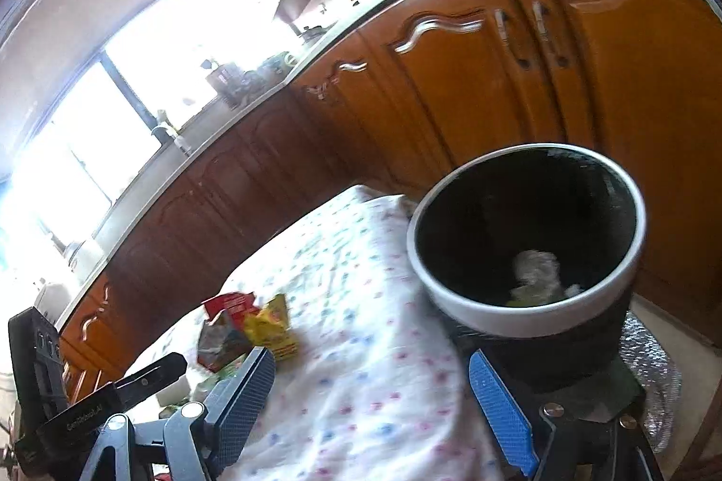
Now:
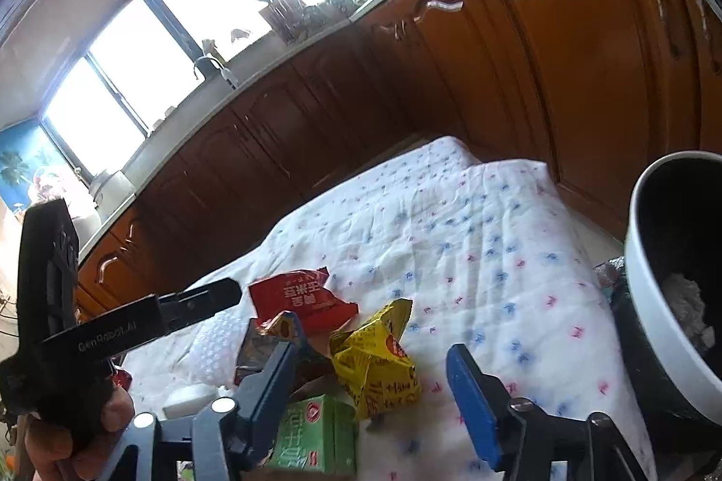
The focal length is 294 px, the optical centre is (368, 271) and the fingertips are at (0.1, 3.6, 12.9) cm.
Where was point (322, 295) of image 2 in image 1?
[247, 305]
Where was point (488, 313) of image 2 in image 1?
[336, 298]
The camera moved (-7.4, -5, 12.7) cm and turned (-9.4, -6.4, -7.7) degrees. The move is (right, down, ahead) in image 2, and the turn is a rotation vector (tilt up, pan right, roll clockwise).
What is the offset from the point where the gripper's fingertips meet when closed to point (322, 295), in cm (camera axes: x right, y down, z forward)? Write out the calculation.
In image 1: (247, 305)
Lens distortion: small
Without the rotation = (247, 305) rotated by (9.4, 6.4, 7.7) degrees = (284, 243)
Disparity in y = 243 − 295 = -52 px
Pixels from centre = 243 − 271 = -28 px
Depth = (focal length × move down − pixels from centre × move ahead) / disparity = (294 × (-5) − (-28) × 12.7) / (-52) = (-1470 − (-355.6)) / (-52) = -1114.4 / (-52) = 21.4 cm
Right of the camera = (x − centre x) × depth / focal length = (322 − 368) × 21.4 / 294 = -3.3 cm
Down from the camera = (y − centre y) × depth / focal length = (295 − 271) × 21.4 / 294 = 1.7 cm
Offset = (right, down, depth) − fingertips = (-3.3, 1.7, 21.4) − (0.1, 3.6, 12.9) = (-3.4, -1.9, 8.5) cm
Between the fingers? no
